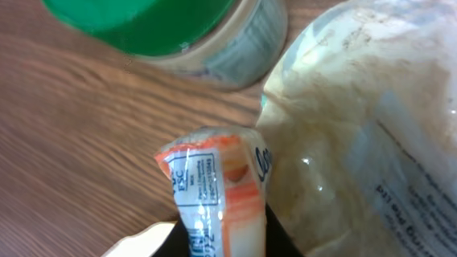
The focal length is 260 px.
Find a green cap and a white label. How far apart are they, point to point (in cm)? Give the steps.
Green cap: at (150, 11), depth ≈ 6.4 cm
White label: at (432, 199), depth ≈ 10.6 cm
Gap across the image ≈ 11.9 cm
Depth gap = 10.6 − 6.4 = 4.2 cm
Distance = √(gap across the image² + depth gap²) = √(11.9² + 4.2²) = 12.6 cm
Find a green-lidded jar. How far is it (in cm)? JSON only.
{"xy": [169, 15], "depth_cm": 6.7}
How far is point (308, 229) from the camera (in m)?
0.120
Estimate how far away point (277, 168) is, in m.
0.126
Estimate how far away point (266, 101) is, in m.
0.135
